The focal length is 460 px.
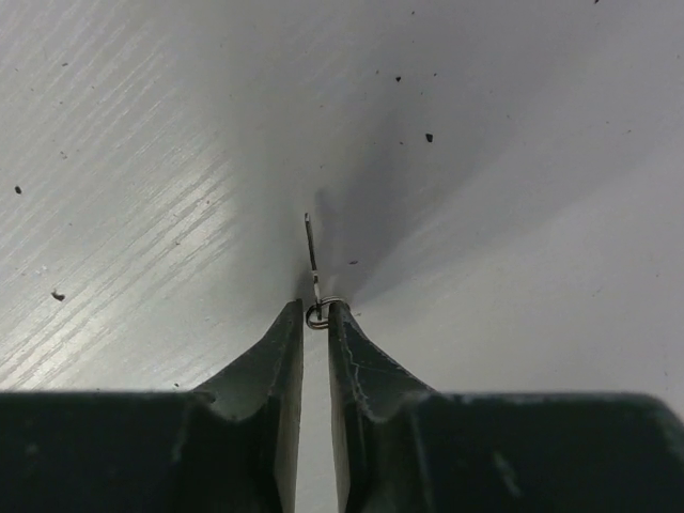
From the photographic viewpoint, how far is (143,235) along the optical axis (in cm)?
13.4

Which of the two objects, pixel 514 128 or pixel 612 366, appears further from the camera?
pixel 612 366

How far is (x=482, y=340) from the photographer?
16.9cm

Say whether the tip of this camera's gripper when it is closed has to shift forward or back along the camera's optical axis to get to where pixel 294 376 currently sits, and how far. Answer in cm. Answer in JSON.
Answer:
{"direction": "back", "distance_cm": 4.1}

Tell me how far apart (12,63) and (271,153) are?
0.066 metres

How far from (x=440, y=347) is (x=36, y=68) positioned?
5.82 inches

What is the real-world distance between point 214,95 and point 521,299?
11.8 cm

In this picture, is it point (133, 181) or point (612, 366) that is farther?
point (612, 366)

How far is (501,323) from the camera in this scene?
16.5 cm

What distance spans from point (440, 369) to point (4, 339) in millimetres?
152

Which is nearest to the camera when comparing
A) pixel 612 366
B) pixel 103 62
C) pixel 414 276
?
pixel 103 62

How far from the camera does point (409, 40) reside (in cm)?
11.5

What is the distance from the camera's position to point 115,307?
14.5 cm

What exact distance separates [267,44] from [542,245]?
4.05 inches

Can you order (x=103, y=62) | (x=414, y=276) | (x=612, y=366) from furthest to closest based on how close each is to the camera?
(x=612, y=366), (x=414, y=276), (x=103, y=62)

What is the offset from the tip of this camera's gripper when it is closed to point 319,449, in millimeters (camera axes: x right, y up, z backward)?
(-1, -63, -41)

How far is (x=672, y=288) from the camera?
166 millimetres

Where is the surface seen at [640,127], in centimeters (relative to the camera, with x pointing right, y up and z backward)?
(8.4, 3.6, -13.4)

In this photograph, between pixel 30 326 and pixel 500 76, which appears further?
pixel 30 326

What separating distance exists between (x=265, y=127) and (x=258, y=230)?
31 mm

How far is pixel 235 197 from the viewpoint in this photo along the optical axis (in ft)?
0.429

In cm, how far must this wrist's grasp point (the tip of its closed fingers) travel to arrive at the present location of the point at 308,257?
1.8

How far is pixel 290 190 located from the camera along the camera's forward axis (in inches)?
5.18

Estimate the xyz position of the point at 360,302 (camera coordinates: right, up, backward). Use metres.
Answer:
(0.006, -0.015, -0.155)

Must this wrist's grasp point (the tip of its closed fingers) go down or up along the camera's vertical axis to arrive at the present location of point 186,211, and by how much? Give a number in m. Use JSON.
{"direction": "up", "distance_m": 0.030}

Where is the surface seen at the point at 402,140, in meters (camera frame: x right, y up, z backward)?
(0.016, 0.032, -0.128)

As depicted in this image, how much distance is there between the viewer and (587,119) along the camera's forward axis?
0.430ft
